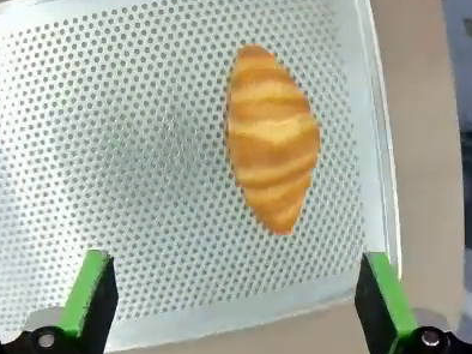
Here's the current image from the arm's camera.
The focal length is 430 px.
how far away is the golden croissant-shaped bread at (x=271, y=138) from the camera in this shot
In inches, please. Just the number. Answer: 12.0
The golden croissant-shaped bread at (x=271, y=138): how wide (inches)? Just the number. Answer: 2.8
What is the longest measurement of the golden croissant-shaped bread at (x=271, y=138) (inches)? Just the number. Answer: 5.5
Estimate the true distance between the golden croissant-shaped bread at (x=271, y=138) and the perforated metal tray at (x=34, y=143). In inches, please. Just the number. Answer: 7.6
